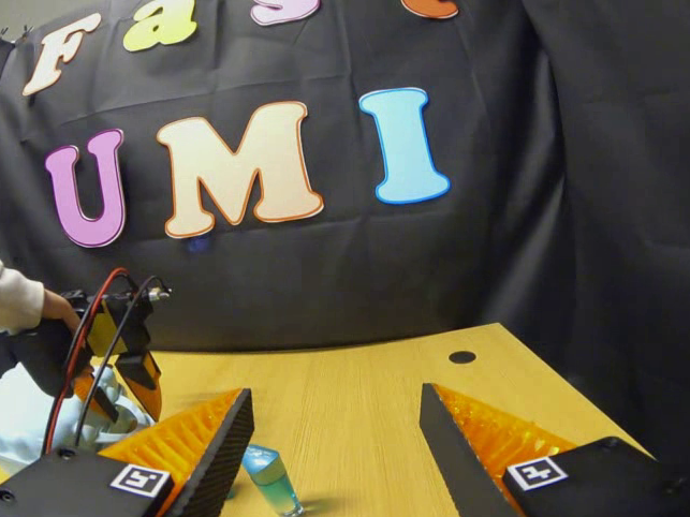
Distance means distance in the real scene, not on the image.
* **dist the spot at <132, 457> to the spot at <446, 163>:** 812mm
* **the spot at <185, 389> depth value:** 652mm
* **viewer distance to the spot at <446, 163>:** 755mm
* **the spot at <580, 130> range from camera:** 678mm
